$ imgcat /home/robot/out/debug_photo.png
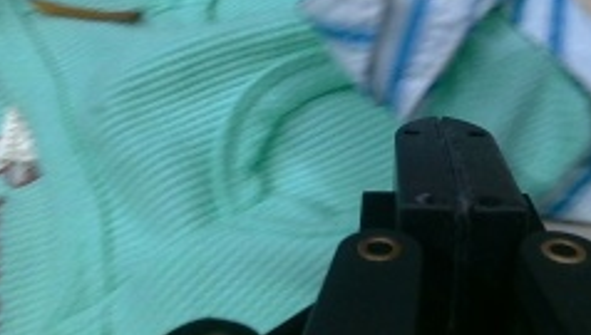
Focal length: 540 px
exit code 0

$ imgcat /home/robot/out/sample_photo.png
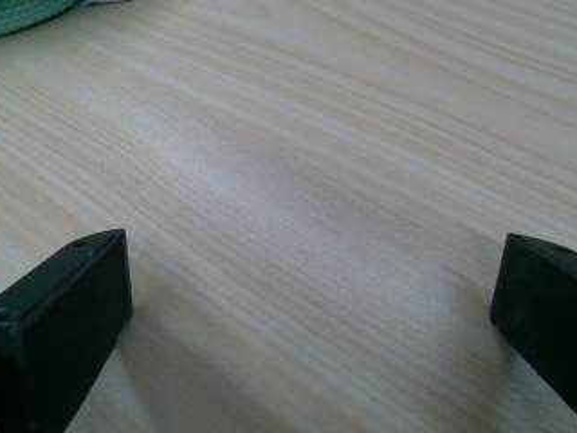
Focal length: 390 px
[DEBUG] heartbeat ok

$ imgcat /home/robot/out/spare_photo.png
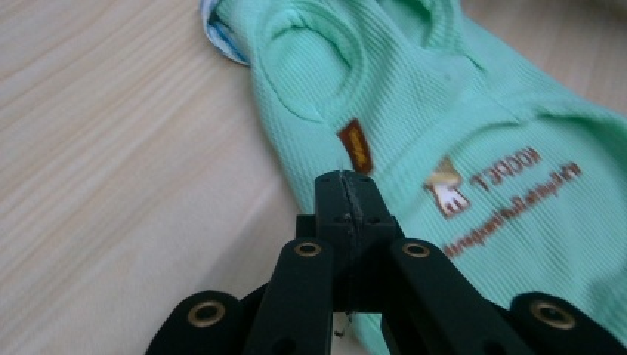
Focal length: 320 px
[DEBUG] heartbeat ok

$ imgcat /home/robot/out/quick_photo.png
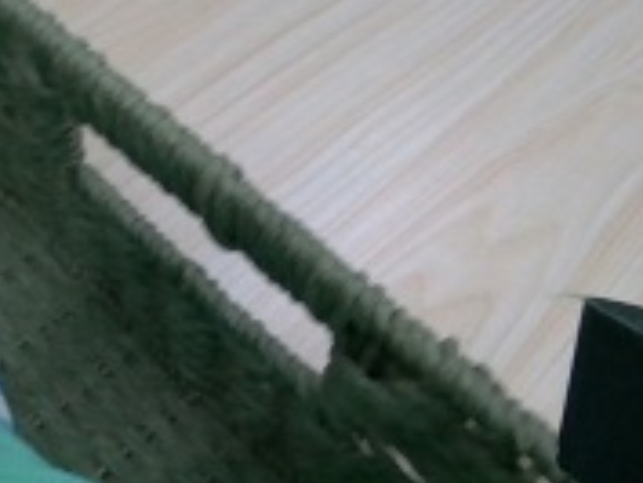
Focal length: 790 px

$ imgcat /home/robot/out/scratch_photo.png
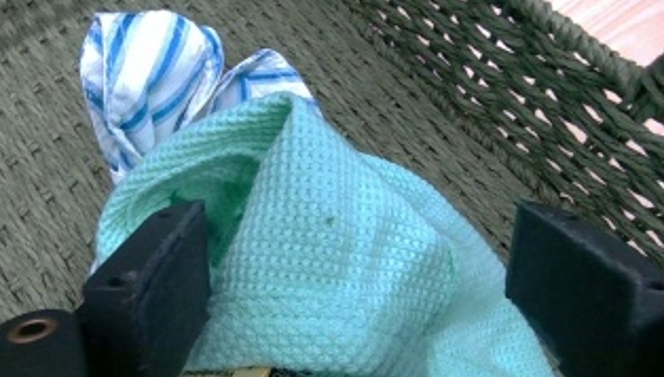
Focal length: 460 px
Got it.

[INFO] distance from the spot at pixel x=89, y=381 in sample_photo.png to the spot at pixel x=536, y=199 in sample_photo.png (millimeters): 123
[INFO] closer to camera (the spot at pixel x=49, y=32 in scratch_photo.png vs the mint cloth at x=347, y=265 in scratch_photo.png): mint cloth at x=347, y=265 in scratch_photo.png
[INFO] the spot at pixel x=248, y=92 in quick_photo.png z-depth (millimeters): 312
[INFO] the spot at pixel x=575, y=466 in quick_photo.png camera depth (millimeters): 97
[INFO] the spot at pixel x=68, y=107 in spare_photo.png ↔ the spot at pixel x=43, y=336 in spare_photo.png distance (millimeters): 101
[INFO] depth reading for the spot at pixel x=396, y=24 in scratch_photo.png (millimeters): 192
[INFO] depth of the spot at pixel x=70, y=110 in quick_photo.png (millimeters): 162
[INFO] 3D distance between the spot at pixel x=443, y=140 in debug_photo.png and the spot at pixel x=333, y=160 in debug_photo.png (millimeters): 45
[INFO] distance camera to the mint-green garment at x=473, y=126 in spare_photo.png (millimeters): 164
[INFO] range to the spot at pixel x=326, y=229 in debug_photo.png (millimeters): 118
